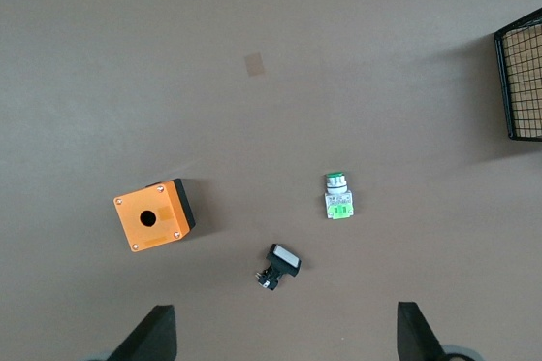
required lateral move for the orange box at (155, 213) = Left
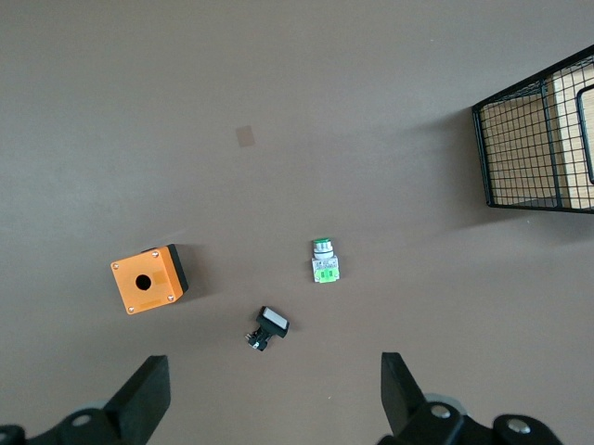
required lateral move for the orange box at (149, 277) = Left
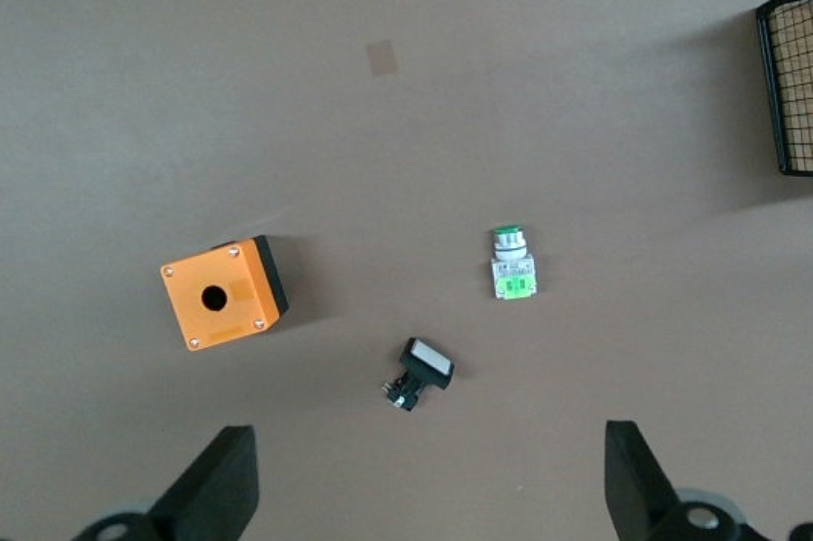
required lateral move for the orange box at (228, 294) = Left
